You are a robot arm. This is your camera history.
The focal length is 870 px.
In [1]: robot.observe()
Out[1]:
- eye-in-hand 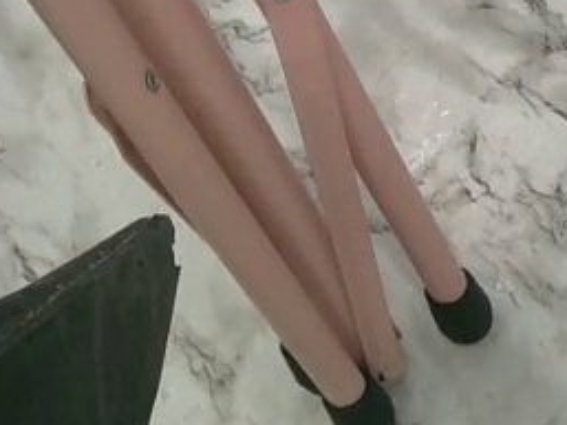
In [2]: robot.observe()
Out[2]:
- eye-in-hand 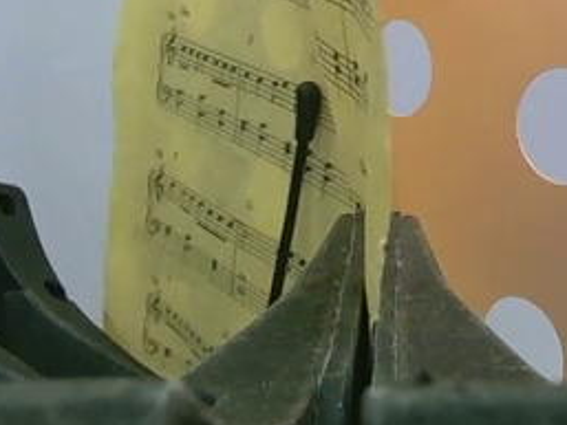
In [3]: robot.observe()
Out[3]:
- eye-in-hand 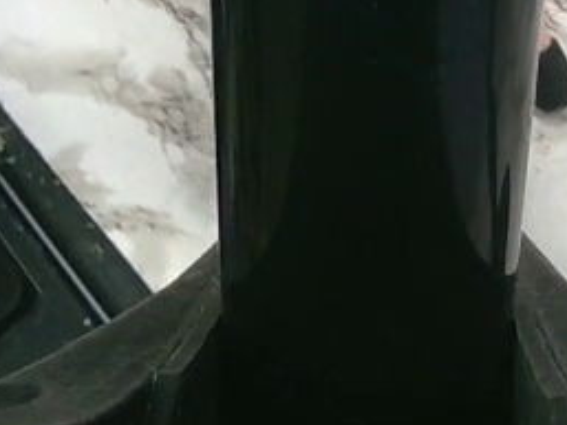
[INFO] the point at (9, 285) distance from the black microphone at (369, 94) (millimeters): 325
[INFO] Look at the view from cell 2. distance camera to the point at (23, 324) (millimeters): 237
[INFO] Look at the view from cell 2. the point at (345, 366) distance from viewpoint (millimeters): 87
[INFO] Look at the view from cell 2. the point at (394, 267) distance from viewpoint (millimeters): 116
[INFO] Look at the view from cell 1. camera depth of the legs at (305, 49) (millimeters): 208
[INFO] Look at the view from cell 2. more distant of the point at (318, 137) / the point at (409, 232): point at (318, 137)
